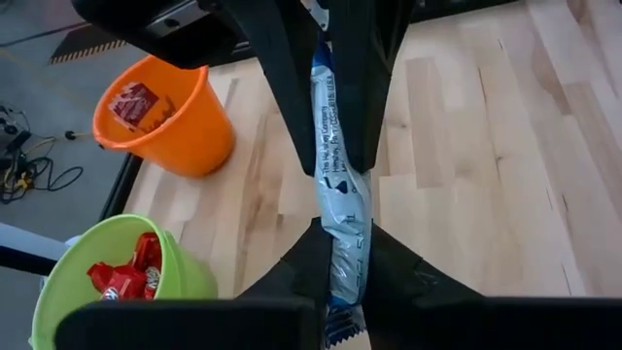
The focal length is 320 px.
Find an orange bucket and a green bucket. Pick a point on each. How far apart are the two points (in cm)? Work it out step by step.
Orange bucket: pixel (171, 124), depth ≈ 35.5 cm
Green bucket: pixel (107, 243), depth ≈ 35.0 cm
Offset in the image plane ≈ 15.1 cm
Depth offset = 35.5 − 35.0 = 0.5 cm
Distance = √(offset in the image plane² + depth offset²) = √(15.1² + 0.5²) = 15.1 cm
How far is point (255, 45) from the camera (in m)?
0.101
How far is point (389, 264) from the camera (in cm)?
7.3
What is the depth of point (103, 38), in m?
2.854
